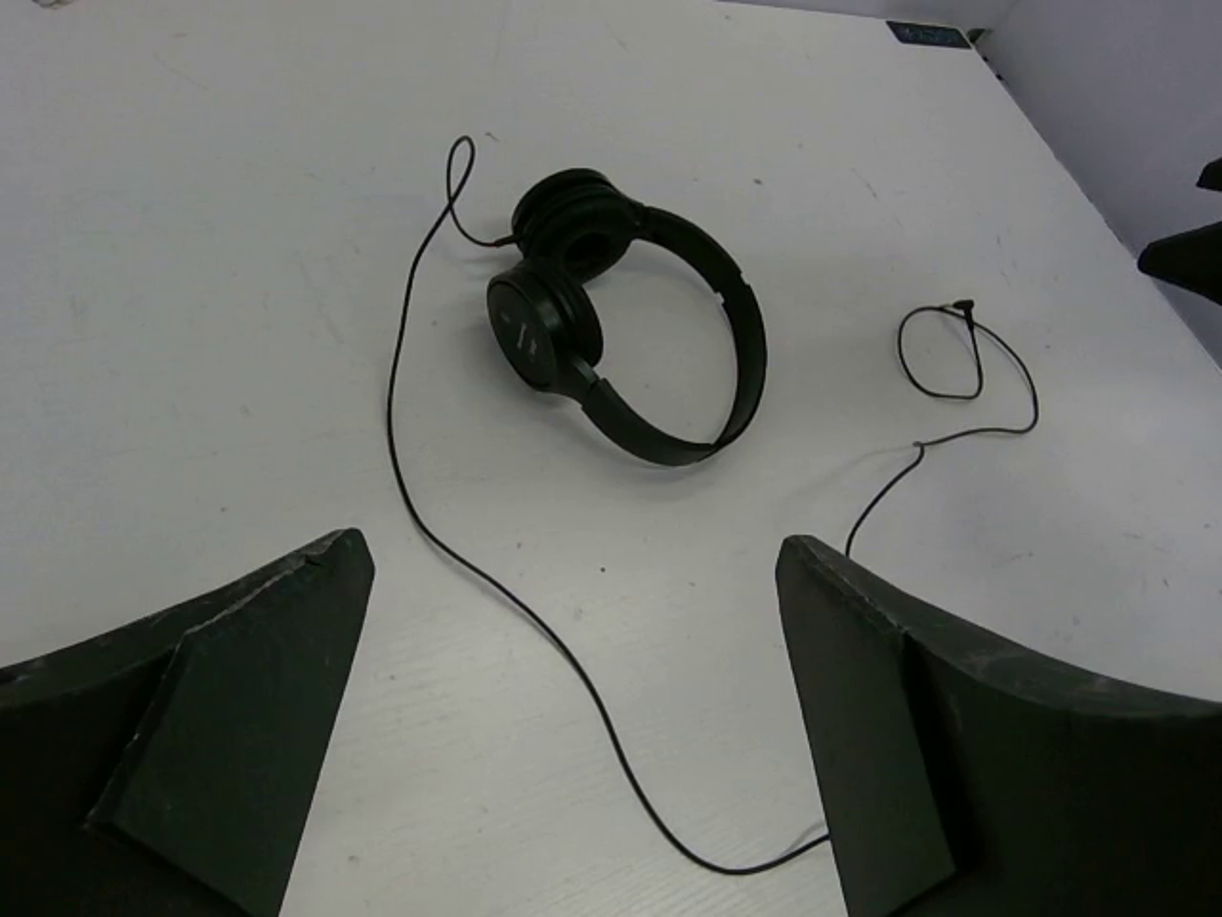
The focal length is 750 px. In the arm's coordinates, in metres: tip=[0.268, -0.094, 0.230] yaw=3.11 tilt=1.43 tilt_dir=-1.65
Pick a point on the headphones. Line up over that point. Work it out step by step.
Headphones: pixel (575, 224)
Spot straight below the gripper: (431, 742)
Error right in the image ≈ 0.039 m
Error up in the image ≈ 0.267 m
Image right, in the arm's axes = (cos(yaw), sin(yaw)) = (cos(3.11), sin(3.11)) = (-1.000, 0.032)
Image up, in the arm's axes = (-sin(yaw), cos(yaw)) = (-0.032, -1.000)
Move = error right * image right + error up * image up = 0.039 * (-1.000, 0.032) + 0.267 * (-0.032, -1.000) = (-0.048, -0.266) m
Goal = tip + move = (0.268, -0.094) + (-0.048, -0.266) = (0.220, -0.360) m
Length of the move = sqrt((-0.048)^2 + (-0.266)^2) = 0.270 m
Lined up already (within 0.02 m)? 0.270 >= 0.02, so no
